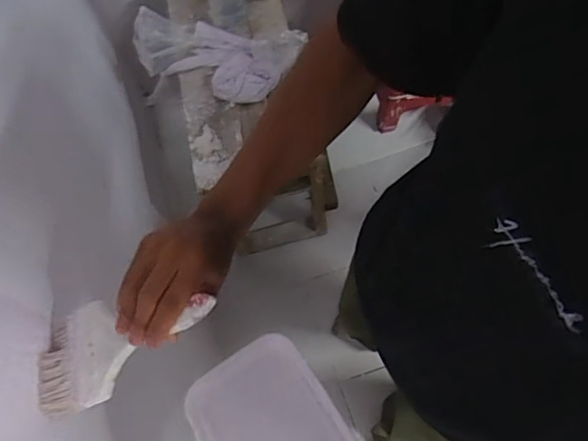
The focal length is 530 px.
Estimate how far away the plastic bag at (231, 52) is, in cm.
114.5
